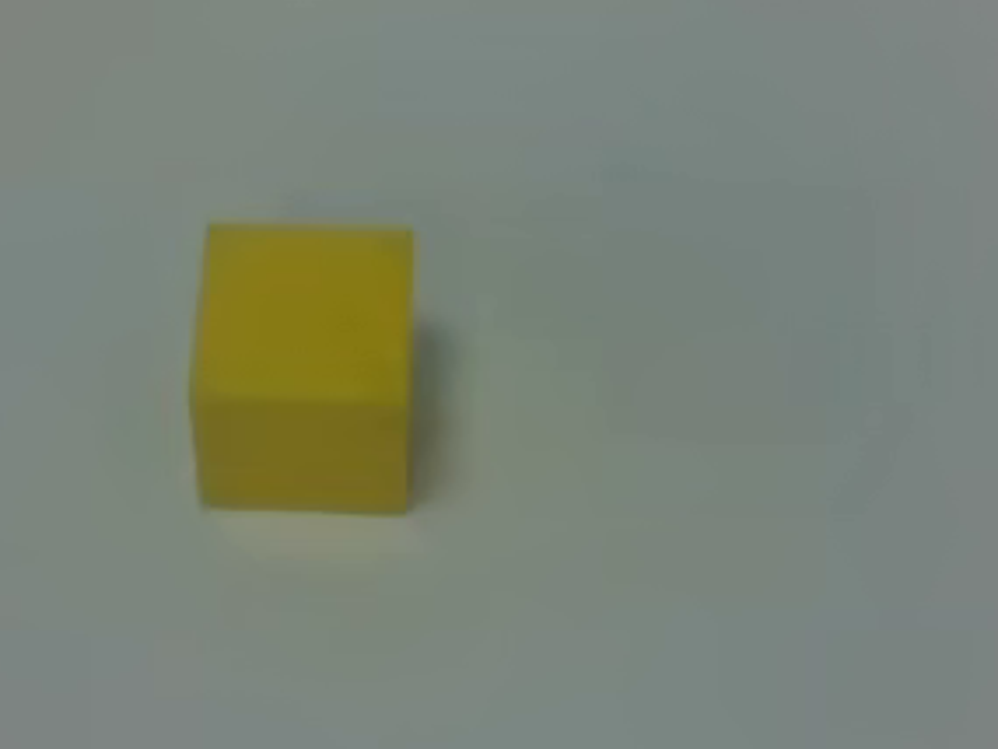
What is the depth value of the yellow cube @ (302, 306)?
0.390 m
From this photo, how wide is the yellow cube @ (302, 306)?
0.039 m
